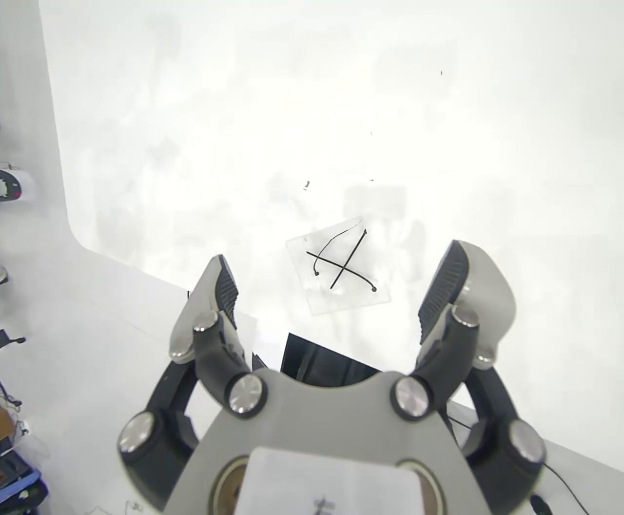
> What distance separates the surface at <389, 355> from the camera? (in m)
0.279 meters
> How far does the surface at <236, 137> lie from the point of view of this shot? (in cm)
27.7 centimeters
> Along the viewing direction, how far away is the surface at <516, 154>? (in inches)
7.8 inches
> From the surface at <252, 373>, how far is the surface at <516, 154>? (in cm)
26.2 centimeters
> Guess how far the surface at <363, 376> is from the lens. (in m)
0.641 meters
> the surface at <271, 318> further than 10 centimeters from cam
yes
